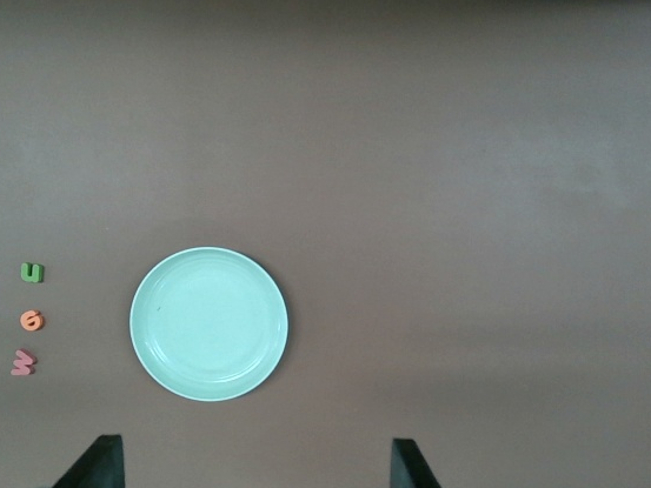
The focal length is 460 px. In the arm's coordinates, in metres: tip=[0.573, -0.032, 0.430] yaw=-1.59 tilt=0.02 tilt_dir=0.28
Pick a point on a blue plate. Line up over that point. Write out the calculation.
Blue plate: at (208, 322)
Where the gripper would land: (281, 299)
Gap right in the image ≈ -0.095 m
Gap up in the image ≈ -0.032 m
Image right, in the arm's axes = (cos(yaw), sin(yaw)) = (cos(-1.59), sin(-1.59)) = (-0.019, -1.000)
Image up, in the arm's axes = (-sin(yaw), cos(yaw)) = (1.000, -0.019)
Move = gap right * image right + gap up * image up = -0.095 * (-0.019, -1.000) + (-0.032) * (1.000, -0.019) = (-0.030, 0.096) m
New position = tip + move = (0.573, -0.032) + (-0.030, 0.096) = (0.543, 0.064) m
Length of the move = sqrt((-0.030)^2 + 0.096^2) = 0.101 m
Lined up before moving (within 0.02 m)? 0.101 >= 0.02, so no
